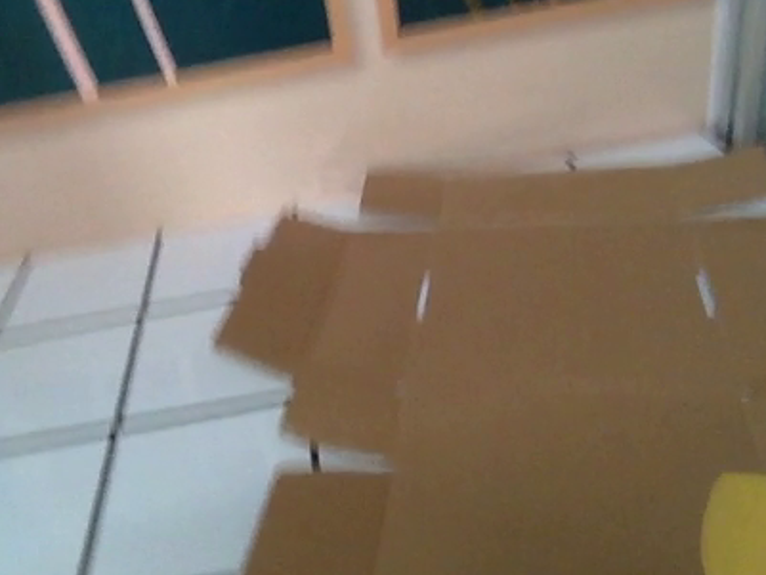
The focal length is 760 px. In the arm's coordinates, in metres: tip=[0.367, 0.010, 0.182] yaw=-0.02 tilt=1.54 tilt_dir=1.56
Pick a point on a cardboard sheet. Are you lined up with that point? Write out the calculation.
Cardboard sheet: at (560, 405)
Spot straight below the gripper: below the image
Offset right in the image ≈ 0.079 m
Offset up in the image ≈ 0.200 m
Image right, in the arm's axes = (cos(yaw), sin(yaw)) = (cos(-0.02), sin(-0.02)) = (1.000, -0.020)
Image up, in the arm's axes = (-sin(yaw), cos(yaw)) = (0.020, 1.000)
Move = offset right × image right + offset up × image up = 0.079 × (1.000, -0.020) + 0.200 × (0.020, 1.000) = (0.083, 0.198) m
Target = tip + move = (0.367, 0.010) + (0.083, 0.198) = (0.450, 0.208) m
Distance to move = √(0.083² + 0.198²) = 0.215 m
Lined up (within 0.02 m)? 0.215 ≥ 0.02, so no
